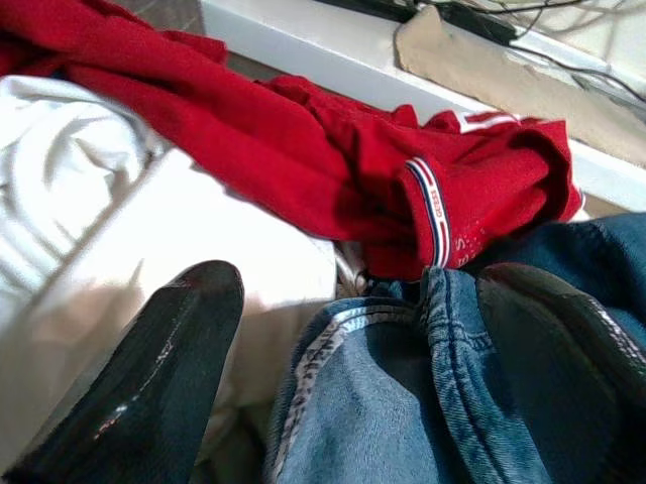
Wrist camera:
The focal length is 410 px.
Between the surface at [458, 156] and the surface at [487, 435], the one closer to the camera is the surface at [487, 435].
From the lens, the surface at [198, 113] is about 0.188 m away.
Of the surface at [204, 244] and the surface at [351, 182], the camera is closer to the surface at [204, 244].
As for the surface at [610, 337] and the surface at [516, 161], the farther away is the surface at [516, 161].
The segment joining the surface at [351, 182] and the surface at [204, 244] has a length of 0.092 m.
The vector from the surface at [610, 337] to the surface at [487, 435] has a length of 0.071 m.
